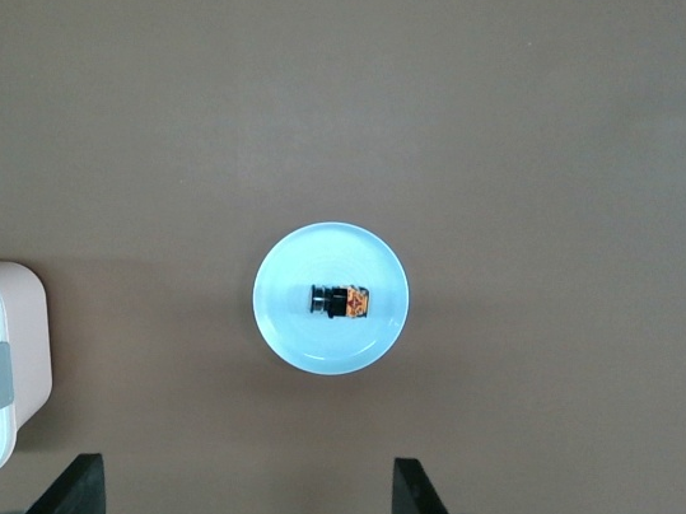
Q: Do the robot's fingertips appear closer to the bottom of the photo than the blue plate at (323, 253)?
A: Yes.
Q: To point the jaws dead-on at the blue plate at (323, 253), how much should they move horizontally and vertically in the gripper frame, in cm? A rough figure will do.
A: You'd move 6 centimeters right and 5 centimeters up.
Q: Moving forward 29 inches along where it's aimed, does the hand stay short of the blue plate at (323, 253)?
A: no
